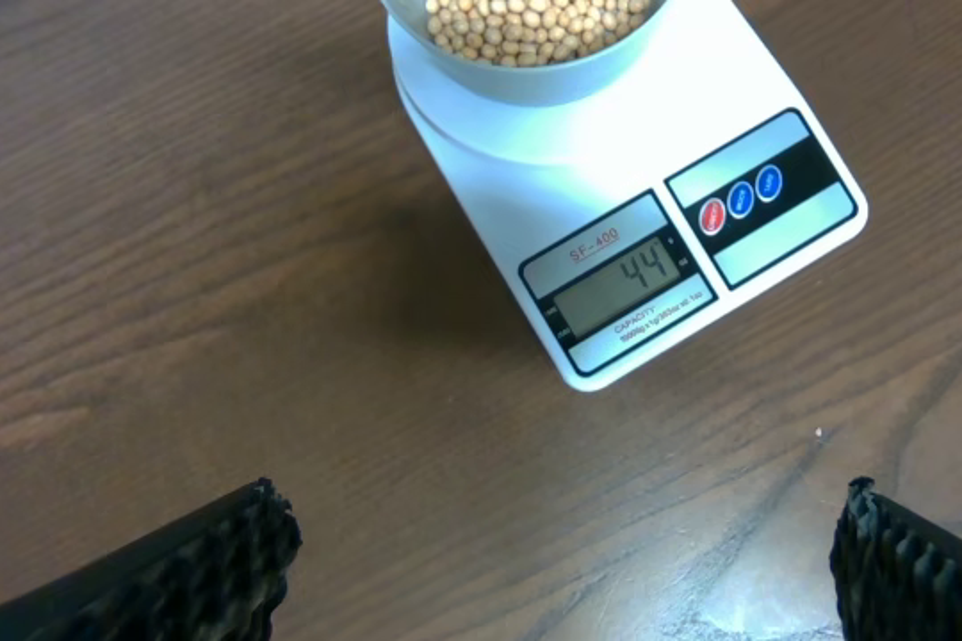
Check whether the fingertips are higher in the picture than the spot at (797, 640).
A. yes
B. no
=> A.
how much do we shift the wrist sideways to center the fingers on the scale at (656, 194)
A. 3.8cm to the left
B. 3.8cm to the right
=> B.
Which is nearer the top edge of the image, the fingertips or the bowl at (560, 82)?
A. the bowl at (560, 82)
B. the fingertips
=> A.
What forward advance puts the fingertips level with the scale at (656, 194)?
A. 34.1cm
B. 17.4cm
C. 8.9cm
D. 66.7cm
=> B.
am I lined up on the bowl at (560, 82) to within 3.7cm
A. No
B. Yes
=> A.
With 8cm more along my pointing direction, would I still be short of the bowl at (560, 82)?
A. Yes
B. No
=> A.
